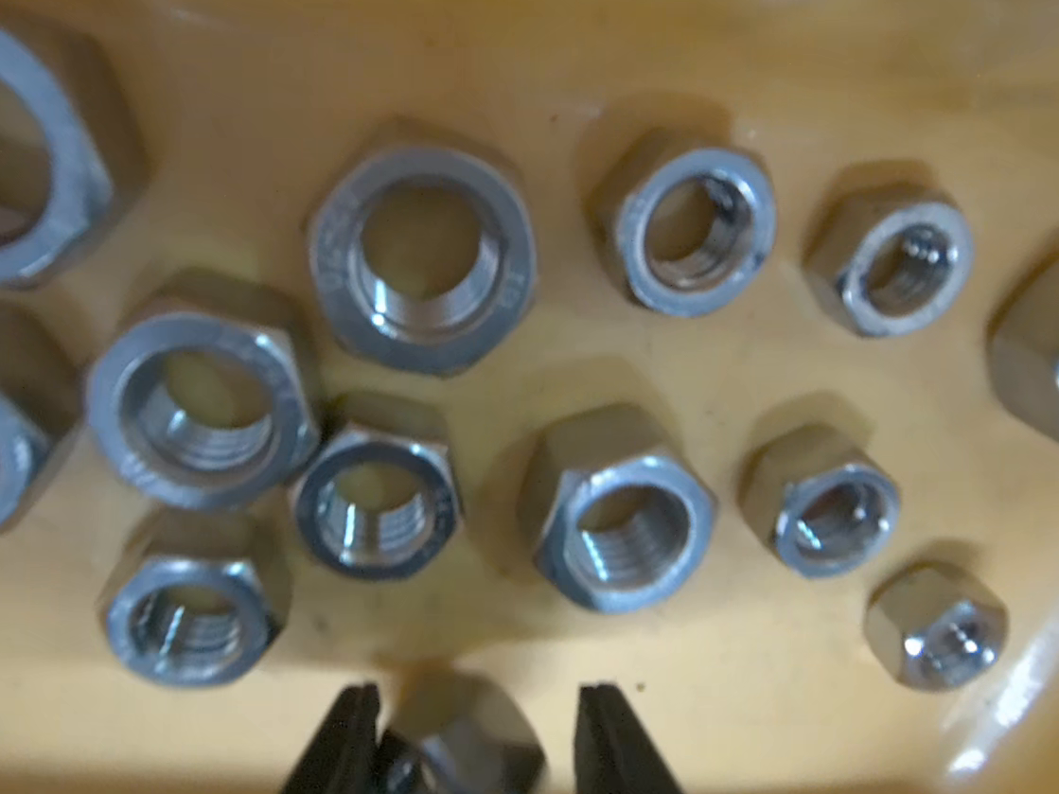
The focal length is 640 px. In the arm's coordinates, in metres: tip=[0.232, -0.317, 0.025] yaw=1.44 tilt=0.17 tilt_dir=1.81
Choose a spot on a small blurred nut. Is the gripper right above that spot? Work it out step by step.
Small blurred nut: pixel (455, 774)
Spot straight below the gripper: (486, 704)
Error right in the image ≈ -0.005 m
Error up in the image ≈ -0.005 m
Image right, in the arm's axes = (cos(yaw), sin(yaw)) = (cos(1.44), sin(1.44)) = (0.130, 0.991)
Image up, in the arm's axes = (-sin(yaw), cos(yaw)) = (-0.991, 0.130)
Move = error right * image right + error up * image up = -0.005 * (0.130, 0.991) + (-0.005) * (-0.991, 0.130) = (0.004, -0.006) m
Target = tip + move = (0.232, -0.317) + (0.004, -0.006) = (0.236, -0.323) m
Distance to move = sqrt(0.004^2 + (-0.006)^2) = 0.007 m
Lined up (within 0.02 m)? 0.007 < 0.02, so yes
